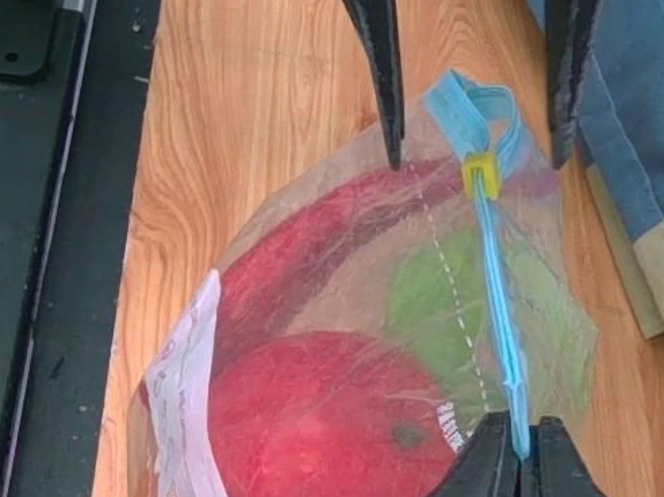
The green mango at <445, 303> has a depth from the camera of 9 inches.
The point at <75, 465> lies at roughly 16 inches from the camera.
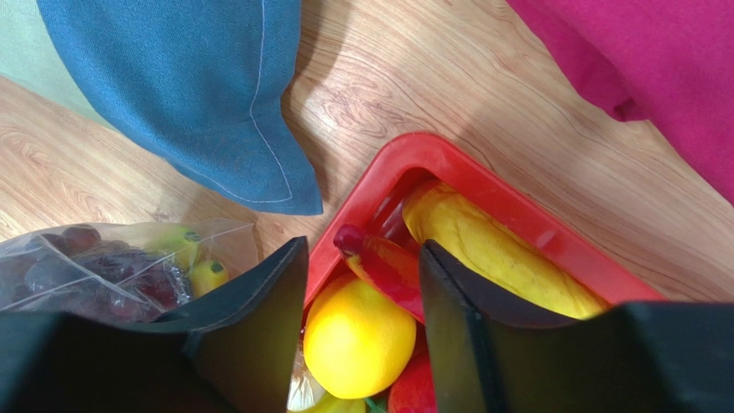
The magenta cloth at <646, 60> has a depth from the camera of 6 inches.
The round yellow fruit at <357, 340> lies at roughly 8 inches from the camera.
